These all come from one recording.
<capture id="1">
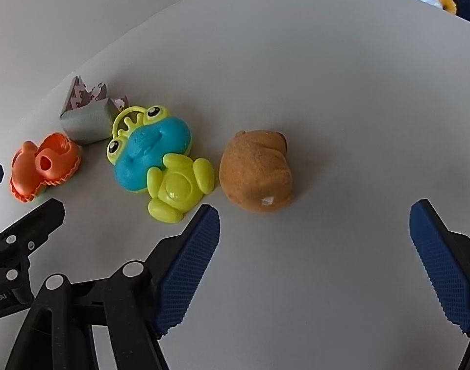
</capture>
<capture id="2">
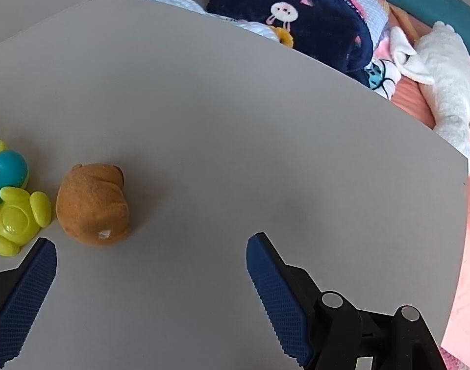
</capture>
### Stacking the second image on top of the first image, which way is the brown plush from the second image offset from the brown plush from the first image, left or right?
left

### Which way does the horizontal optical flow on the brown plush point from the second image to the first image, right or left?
right

